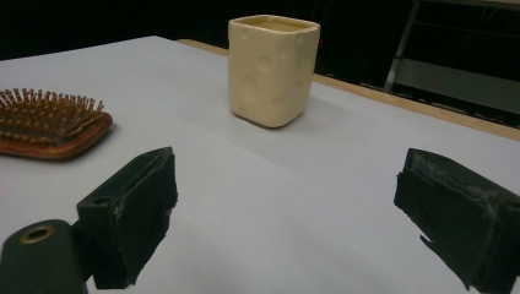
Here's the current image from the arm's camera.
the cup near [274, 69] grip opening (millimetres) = 100
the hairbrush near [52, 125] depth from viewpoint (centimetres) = 25
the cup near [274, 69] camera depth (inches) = 11
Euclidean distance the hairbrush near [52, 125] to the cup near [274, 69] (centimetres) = 22
